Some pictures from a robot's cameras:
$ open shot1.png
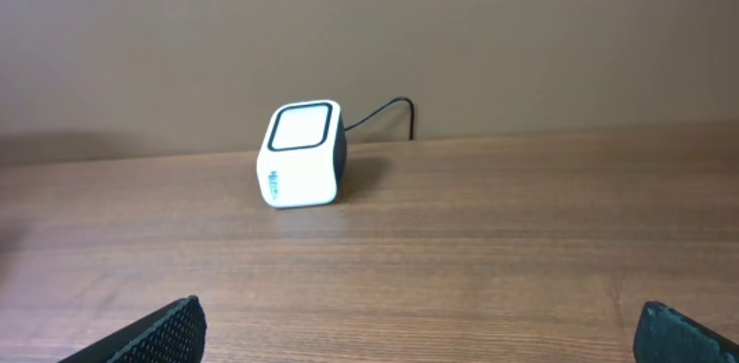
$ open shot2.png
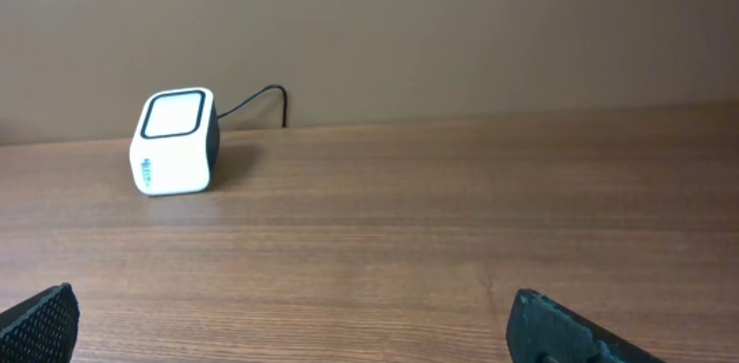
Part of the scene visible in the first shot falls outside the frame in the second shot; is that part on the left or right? left
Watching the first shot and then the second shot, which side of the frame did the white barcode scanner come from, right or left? right
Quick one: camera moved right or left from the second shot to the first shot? left
